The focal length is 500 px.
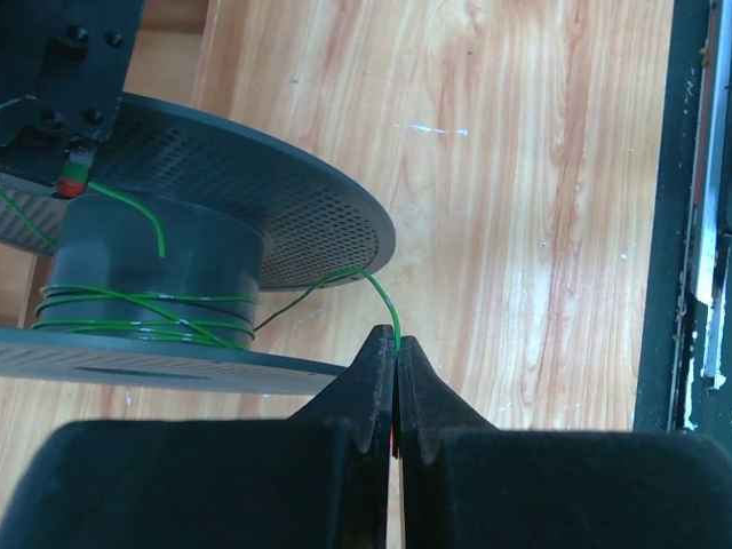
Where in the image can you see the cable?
[397, 331]

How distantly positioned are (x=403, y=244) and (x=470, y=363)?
9.7 cm

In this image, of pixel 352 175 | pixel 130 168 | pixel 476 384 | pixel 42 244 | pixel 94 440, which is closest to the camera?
pixel 94 440

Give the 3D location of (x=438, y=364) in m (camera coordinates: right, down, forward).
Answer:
(0.051, 0.063, 0.344)

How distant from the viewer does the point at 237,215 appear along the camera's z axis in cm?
18.8

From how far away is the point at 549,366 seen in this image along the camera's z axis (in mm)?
338

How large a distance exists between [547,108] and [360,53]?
14.9cm

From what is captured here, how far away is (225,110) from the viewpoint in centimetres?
37.8

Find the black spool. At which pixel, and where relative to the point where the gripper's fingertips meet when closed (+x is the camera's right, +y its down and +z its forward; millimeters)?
[248,195], offset (-50, -48, 26)

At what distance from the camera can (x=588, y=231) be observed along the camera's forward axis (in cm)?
34.9

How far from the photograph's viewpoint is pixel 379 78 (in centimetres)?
37.9

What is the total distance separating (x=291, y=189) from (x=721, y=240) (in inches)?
13.02

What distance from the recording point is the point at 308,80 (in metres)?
0.383

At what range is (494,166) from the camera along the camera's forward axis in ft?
1.187

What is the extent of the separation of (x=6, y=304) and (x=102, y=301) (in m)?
0.264

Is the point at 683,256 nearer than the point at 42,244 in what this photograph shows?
No

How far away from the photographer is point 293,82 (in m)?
0.384

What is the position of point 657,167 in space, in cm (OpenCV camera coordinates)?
(21.7, -8.0, 35.2)

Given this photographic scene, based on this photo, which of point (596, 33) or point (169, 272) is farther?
point (596, 33)
